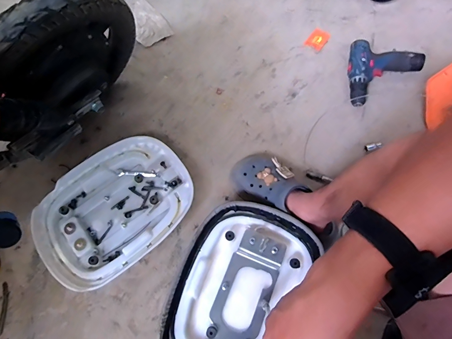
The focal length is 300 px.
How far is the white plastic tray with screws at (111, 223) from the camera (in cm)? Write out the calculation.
Edge pixels: (43, 262), (180, 160)
Physical size ~ 40.3 cm
Size in pixels = sqrt((180 - 43)**2 + (262 - 160)**2) = 171 px
Distance = focal length * physical size / size in pixels = 300 * 40.3 / 171 = 70.7 cm
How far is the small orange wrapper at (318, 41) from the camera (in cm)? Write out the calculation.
Edge pixels: (324, 30), (311, 47)
Physical size ~ 6.0 cm
Size in pixels = sqrt((324 - 311)**2 + (47 - 30)**2) = 21 px
Distance = focal length * physical size / size in pixels = 300 * 6.0 / 21 = 85.7 cm
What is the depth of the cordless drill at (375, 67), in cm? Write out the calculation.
Edge pixels: (347, 65), (423, 65)
Physical size ~ 20.4 cm
Size in pixels = 423 - 347 = 76 px
Distance = focal length * physical size / size in pixels = 300 * 20.4 / 76 = 80.5 cm
